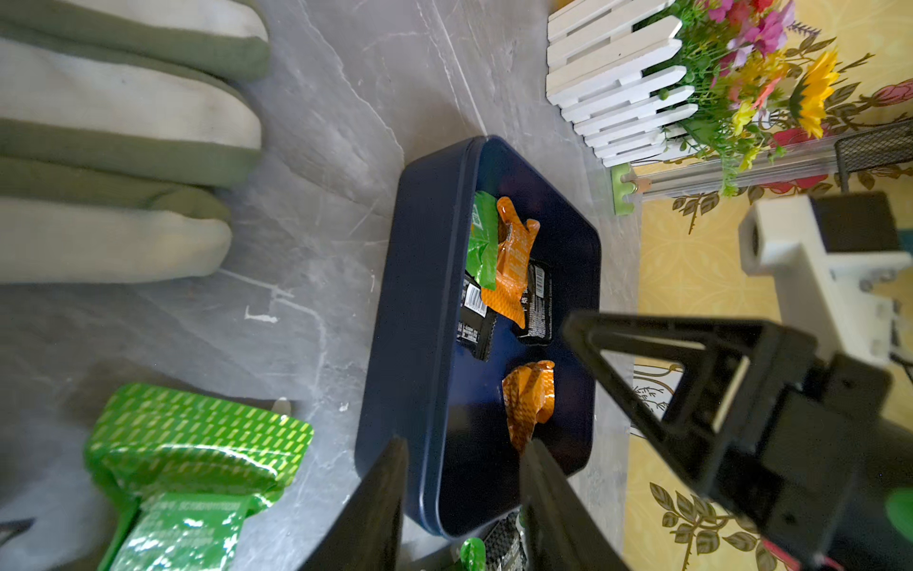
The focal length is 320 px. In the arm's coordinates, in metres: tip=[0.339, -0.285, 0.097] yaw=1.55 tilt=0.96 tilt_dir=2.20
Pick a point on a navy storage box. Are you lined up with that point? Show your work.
Navy storage box: at (432, 391)
Where the gripper would land if lowered straight down: (317, 394)
Offset right in the image: about 0.028 m
Offset up in the image: about 0.005 m
Image right, in the arm's axes = (cos(yaw), sin(yaw)) = (cos(1.55), sin(1.55)) = (0.021, 1.000)
Image up, in the arm's axes = (-sin(yaw), cos(yaw)) = (-1.000, 0.021)
Move = offset right * image right + offset up * image up = 0.028 * (0.021, 1.000) + 0.005 * (-1.000, 0.021) = (-0.004, 0.028) m
Goal = tip + move = (0.339, -0.285) + (-0.004, 0.028) = (0.335, -0.257) m
Distance to move = sqrt((-0.004)^2 + 0.028^2) = 0.028 m
Lined up (within 0.02 m)? 0.028 >= 0.02, so no
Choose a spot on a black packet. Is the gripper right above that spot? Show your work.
Black packet: at (534, 334)
Where the gripper would land if lowered straight down: (317, 394)
Offset right in the image: about 0.181 m
Offset up in the image: about 0.013 m
Image right, in the arm's axes = (cos(yaw), sin(yaw)) = (cos(1.55), sin(1.55)) = (0.021, 1.000)
Image up, in the arm's axes = (-sin(yaw), cos(yaw)) = (-1.000, 0.021)
Move = offset right * image right + offset up * image up = 0.181 * (0.021, 1.000) + 0.013 * (-1.000, 0.021) = (-0.009, 0.181) m
Goal = tip + move = (0.339, -0.285) + (-0.009, 0.181) = (0.330, -0.104) m
Distance to move = sqrt((-0.009)^2 + 0.181^2) = 0.181 m
Lined up (within 0.02 m)? 0.181 >= 0.02, so no
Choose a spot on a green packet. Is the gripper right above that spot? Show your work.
Green packet: at (483, 231)
Where the gripper would land if lowered straight down: (317, 394)
Offset right in the image: about 0.103 m
Offset up in the image: about 0.086 m
Image right, in the arm's axes = (cos(yaw), sin(yaw)) = (cos(1.55), sin(1.55)) = (0.021, 1.000)
Image up, in the arm's axes = (-sin(yaw), cos(yaw)) = (-1.000, 0.021)
Move = offset right * image right + offset up * image up = 0.103 * (0.021, 1.000) + 0.086 * (-1.000, 0.021) = (-0.084, 0.105) m
Goal = tip + move = (0.339, -0.285) + (-0.084, 0.105) = (0.255, -0.180) m
Distance to move = sqrt((-0.084)^2 + 0.105^2) = 0.134 m
Lined up (within 0.02 m)? 0.134 >= 0.02, so no
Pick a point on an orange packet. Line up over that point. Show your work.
Orange packet: at (515, 248)
Where the gripper would land if lowered straight down: (317, 394)
Offset right in the image: about 0.148 m
Offset up in the image: about 0.080 m
Image right, in the arm's axes = (cos(yaw), sin(yaw)) = (cos(1.55), sin(1.55)) = (0.021, 1.000)
Image up, in the arm's axes = (-sin(yaw), cos(yaw)) = (-1.000, 0.021)
Move = offset right * image right + offset up * image up = 0.148 * (0.021, 1.000) + 0.080 * (-1.000, 0.021) = (-0.077, 0.150) m
Goal = tip + move = (0.339, -0.285) + (-0.077, 0.150) = (0.262, -0.135) m
Distance to move = sqrt((-0.077)^2 + 0.150^2) = 0.169 m
Already lined up (within 0.02 m)? 0.169 >= 0.02, so no
